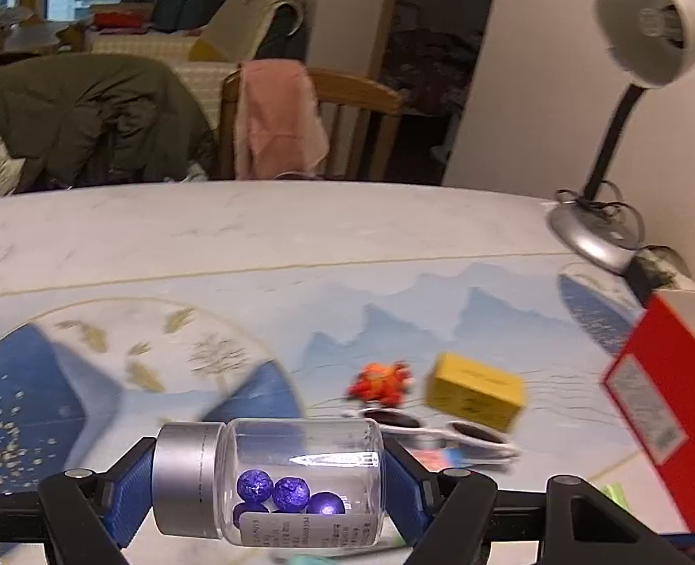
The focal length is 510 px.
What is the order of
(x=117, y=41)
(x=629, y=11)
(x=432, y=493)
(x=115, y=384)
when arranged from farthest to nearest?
(x=117, y=41), (x=629, y=11), (x=115, y=384), (x=432, y=493)

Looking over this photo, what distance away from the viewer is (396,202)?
2.139ft

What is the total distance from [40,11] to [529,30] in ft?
13.745

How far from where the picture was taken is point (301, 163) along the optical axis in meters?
1.204

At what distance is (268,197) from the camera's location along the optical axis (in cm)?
58.2

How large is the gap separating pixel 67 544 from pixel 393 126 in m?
1.252

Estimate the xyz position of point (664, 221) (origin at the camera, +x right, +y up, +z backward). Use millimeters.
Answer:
(602, 125, -815)

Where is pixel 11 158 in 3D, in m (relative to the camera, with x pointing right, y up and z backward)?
(-0.751, 0.305, -0.951)

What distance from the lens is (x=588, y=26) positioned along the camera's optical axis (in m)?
0.886

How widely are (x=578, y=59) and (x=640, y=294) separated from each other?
0.591m

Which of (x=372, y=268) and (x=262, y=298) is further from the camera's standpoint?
(x=372, y=268)

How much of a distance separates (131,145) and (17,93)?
303mm

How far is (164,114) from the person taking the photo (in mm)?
1060

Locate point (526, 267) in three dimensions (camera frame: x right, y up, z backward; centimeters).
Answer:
(22.0, 2.1, -59.6)

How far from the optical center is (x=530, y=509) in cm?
8.8

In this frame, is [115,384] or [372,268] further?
[372,268]

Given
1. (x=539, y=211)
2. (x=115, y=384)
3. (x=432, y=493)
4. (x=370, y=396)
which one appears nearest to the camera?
(x=432, y=493)

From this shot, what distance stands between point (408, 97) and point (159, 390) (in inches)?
135.04

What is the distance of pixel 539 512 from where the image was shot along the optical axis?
0.087m

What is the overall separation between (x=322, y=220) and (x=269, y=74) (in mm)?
634

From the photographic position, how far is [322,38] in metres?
1.967

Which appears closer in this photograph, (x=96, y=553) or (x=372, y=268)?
(x=96, y=553)

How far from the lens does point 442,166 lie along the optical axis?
3208mm
